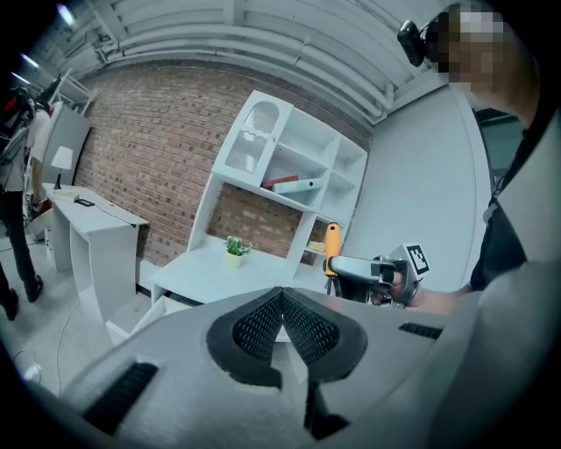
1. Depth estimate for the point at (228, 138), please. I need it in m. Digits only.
0.684
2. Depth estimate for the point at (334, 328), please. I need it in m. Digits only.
0.050
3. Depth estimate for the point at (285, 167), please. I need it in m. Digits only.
1.018
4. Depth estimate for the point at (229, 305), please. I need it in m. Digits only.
0.069
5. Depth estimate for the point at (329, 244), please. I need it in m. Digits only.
0.213
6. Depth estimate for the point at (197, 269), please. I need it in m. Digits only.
0.587
